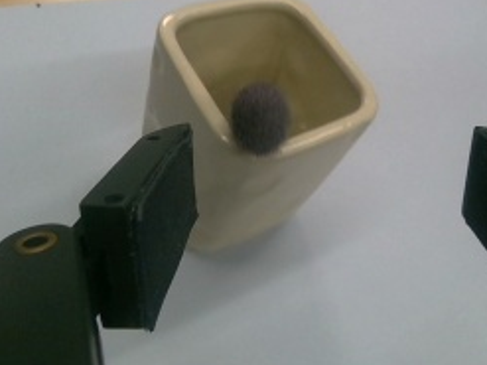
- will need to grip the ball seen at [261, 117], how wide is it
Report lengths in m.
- 0.019 m
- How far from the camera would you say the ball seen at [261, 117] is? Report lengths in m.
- 0.134 m
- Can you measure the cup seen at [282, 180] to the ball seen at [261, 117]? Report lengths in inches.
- 2.3 in
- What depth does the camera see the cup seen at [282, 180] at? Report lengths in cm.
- 18.8 cm
